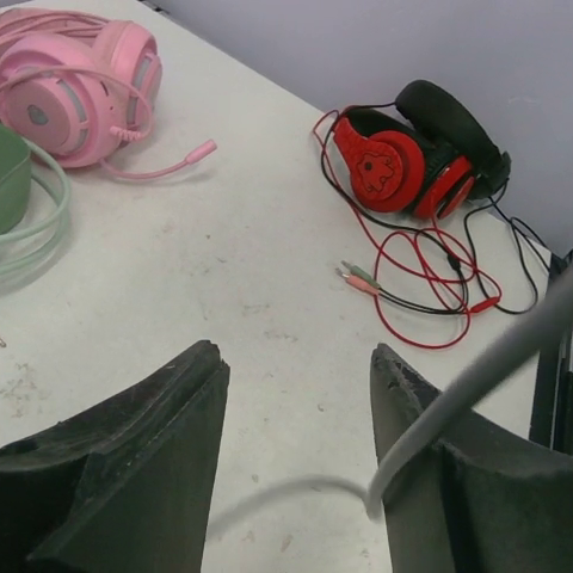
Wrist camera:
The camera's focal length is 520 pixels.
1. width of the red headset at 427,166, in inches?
5.9
